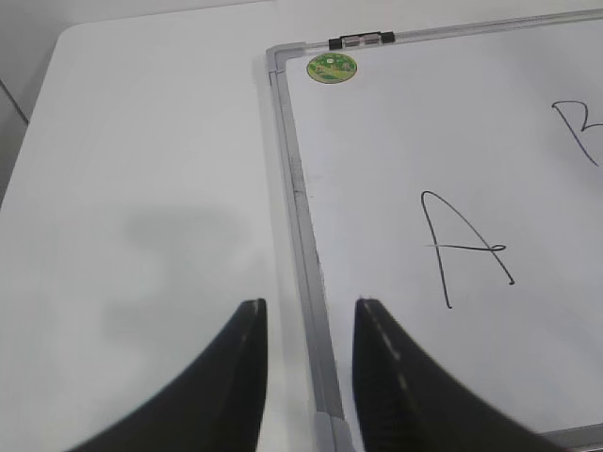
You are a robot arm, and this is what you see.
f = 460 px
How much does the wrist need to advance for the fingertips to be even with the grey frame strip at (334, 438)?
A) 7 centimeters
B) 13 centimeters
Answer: B
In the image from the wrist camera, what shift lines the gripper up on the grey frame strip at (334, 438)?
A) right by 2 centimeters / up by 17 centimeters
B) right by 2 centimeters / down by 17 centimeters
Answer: B
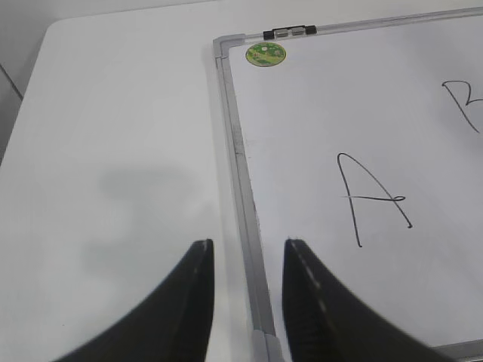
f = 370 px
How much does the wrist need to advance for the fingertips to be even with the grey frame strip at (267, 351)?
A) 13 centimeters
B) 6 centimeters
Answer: A
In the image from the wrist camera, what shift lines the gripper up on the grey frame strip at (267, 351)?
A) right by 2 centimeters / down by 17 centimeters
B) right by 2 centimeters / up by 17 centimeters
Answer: A
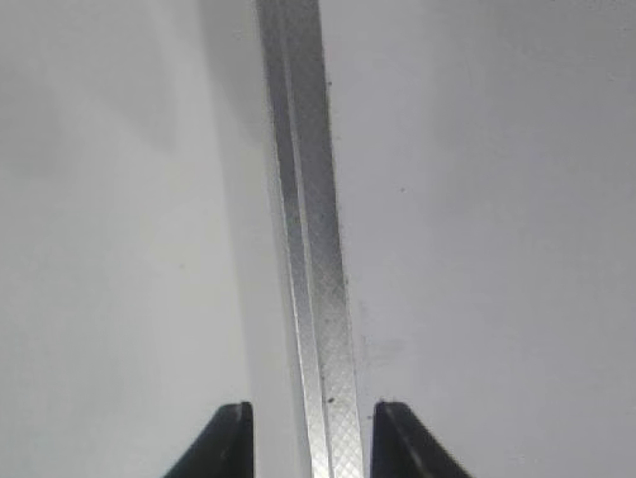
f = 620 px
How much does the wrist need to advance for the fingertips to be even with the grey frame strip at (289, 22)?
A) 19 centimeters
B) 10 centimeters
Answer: B
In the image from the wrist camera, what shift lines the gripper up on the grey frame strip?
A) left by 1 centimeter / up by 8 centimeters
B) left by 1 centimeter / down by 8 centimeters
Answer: A
